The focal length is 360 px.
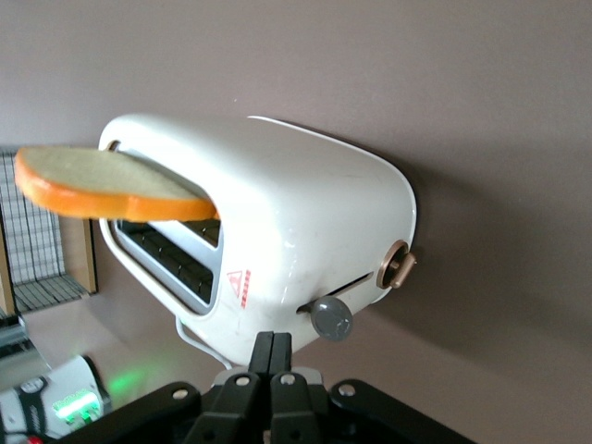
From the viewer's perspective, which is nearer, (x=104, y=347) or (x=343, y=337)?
(x=343, y=337)

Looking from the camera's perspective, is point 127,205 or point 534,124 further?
point 534,124

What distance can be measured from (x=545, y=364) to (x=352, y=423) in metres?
0.228

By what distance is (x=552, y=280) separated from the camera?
0.242 metres

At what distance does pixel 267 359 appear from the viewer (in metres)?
0.129

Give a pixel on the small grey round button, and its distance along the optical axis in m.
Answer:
[331,316], 0.190 m

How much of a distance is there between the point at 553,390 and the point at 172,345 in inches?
21.23

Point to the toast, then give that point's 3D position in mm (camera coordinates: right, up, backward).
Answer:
[102,185], at (-110, 21, -197)

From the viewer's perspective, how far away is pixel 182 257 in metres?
0.272

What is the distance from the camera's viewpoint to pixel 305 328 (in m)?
0.207

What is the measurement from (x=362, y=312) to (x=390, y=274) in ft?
0.294

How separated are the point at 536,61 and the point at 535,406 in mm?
244

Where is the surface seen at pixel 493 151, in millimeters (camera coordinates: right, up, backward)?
(138, 51, -253)

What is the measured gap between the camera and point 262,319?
0.194m

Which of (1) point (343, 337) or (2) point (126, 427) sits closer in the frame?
(2) point (126, 427)

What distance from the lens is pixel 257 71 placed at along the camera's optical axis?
0.386 meters

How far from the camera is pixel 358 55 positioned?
0.308 metres

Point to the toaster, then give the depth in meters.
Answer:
(305, 223), 0.188 meters

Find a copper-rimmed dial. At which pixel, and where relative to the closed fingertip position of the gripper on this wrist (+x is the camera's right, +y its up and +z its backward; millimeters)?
(397, 265), offset (83, 21, -114)

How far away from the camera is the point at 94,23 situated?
1.990 feet

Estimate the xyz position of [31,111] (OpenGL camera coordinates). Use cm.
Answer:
(-67.9, 28.2, -89.3)
